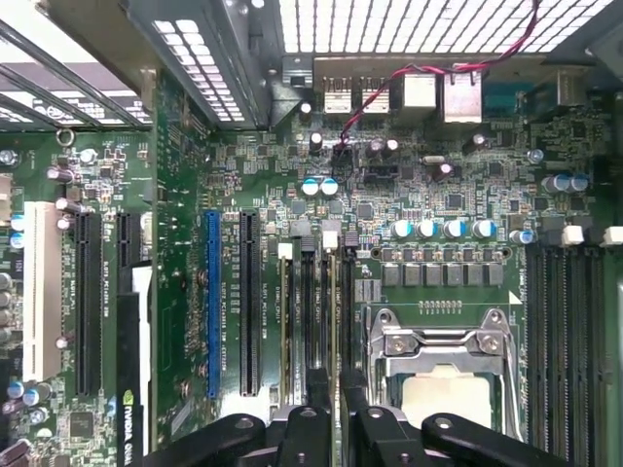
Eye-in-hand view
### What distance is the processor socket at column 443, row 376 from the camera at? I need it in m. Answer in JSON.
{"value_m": 0.188}

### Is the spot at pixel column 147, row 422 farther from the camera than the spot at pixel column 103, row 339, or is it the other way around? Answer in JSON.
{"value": "spot at pixel column 103, row 339"}

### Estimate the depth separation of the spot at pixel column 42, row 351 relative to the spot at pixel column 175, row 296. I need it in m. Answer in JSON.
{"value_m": 0.039}

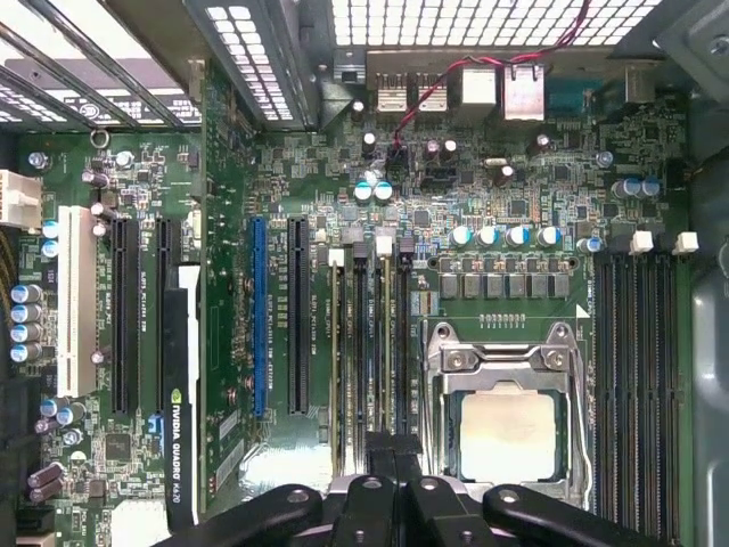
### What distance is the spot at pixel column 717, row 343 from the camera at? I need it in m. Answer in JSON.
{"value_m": 0.205}

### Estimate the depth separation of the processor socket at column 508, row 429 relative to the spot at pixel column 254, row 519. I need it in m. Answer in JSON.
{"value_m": 0.109}

